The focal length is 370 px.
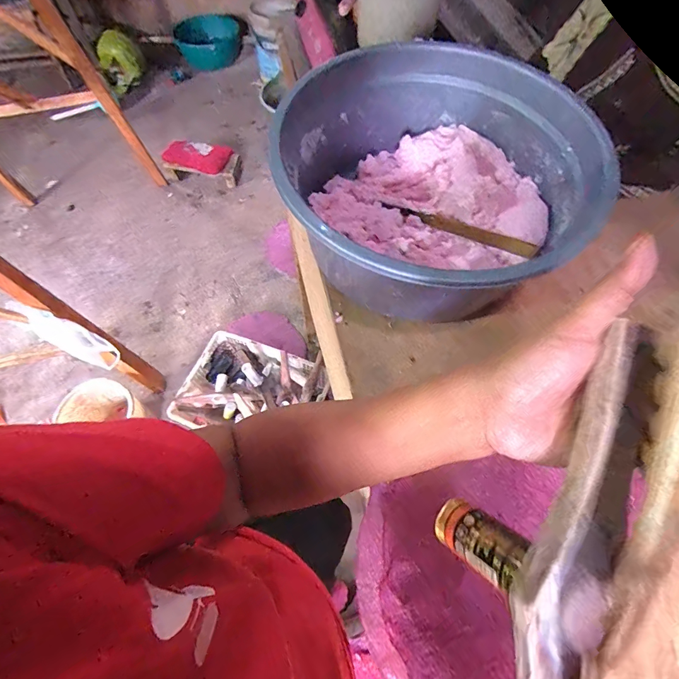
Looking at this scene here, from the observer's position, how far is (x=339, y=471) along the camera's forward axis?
273 mm

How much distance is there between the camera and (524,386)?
20.6cm

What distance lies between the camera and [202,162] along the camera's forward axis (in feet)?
6.396

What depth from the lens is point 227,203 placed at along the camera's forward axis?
1.997 metres

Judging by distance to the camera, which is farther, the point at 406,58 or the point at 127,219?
the point at 127,219

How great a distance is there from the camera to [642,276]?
0.182 meters

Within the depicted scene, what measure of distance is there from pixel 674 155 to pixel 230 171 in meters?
1.908

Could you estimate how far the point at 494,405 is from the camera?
0.216 meters

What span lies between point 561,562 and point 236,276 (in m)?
1.706

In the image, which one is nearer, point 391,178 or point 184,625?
point 184,625

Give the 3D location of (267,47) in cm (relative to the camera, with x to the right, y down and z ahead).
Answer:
(-43.6, -177.8, 225.3)

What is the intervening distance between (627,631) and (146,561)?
0.848ft

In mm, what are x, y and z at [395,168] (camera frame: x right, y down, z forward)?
(95, -288, 622)

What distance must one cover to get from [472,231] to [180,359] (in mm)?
1429

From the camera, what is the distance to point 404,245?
419mm

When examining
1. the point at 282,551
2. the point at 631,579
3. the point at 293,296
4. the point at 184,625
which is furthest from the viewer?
the point at 293,296

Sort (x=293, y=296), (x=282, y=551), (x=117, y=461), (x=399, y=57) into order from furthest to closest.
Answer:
(x=293, y=296), (x=399, y=57), (x=282, y=551), (x=117, y=461)

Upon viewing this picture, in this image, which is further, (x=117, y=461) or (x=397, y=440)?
(x=397, y=440)

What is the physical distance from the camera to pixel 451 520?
0.254 meters

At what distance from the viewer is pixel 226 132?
242.3 cm

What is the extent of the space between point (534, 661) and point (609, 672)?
4.3 centimetres

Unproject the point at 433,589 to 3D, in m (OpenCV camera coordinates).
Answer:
(0.098, 0.259, 0.383)

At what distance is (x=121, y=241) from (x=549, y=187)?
1949 mm
